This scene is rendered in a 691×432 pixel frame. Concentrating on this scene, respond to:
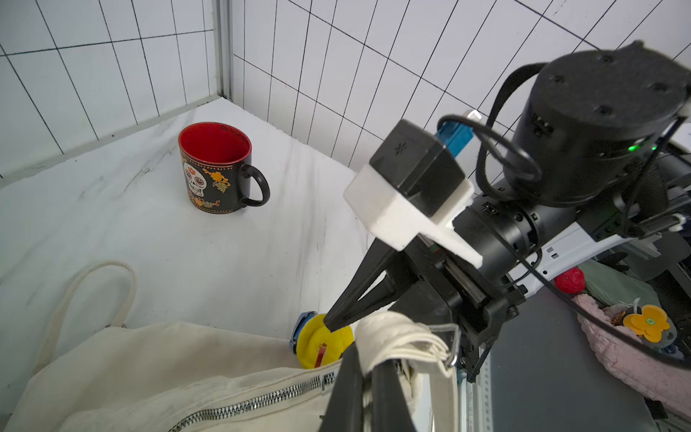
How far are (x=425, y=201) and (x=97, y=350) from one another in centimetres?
38.5

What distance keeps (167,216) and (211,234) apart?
73 mm

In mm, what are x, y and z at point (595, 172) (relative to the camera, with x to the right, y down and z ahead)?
(121, -22, 124)

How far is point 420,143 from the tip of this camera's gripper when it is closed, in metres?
0.084

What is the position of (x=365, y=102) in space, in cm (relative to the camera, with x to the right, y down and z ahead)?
(1.8, -26.2, 58.8)

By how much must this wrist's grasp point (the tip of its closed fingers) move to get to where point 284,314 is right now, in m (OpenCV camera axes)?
(-0.113, 0.090, 0.277)

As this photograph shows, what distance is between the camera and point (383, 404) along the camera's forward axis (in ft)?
0.210

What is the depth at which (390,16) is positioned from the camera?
1.572 ft

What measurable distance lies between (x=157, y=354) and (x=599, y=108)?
0.443 m

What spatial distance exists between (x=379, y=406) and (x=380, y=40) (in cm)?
59.4

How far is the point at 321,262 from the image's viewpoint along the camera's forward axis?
0.450 meters

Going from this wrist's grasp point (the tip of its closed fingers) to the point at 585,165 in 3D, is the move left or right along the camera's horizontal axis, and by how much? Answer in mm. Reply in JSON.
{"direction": "right", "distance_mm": 115}

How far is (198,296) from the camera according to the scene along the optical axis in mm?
344

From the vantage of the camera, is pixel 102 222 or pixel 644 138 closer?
pixel 644 138

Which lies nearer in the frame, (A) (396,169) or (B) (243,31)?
(A) (396,169)

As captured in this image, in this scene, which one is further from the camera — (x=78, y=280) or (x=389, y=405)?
(x=78, y=280)

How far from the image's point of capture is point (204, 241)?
0.393 metres

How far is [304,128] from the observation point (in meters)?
0.675

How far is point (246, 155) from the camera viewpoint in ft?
1.259

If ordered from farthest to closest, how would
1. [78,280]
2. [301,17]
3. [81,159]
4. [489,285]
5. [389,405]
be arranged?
[301,17]
[81,159]
[78,280]
[489,285]
[389,405]

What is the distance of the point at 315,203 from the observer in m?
0.534

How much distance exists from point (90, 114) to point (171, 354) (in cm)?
42.3

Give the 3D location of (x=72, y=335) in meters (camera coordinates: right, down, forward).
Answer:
(-0.323, 0.125, 0.274)

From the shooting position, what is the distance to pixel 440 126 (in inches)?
5.00

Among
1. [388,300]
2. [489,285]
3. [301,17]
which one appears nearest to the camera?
[489,285]

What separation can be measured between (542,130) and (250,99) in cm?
72.1

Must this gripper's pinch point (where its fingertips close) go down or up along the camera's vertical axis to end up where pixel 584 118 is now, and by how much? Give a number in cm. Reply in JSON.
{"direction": "up", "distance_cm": 9.3}
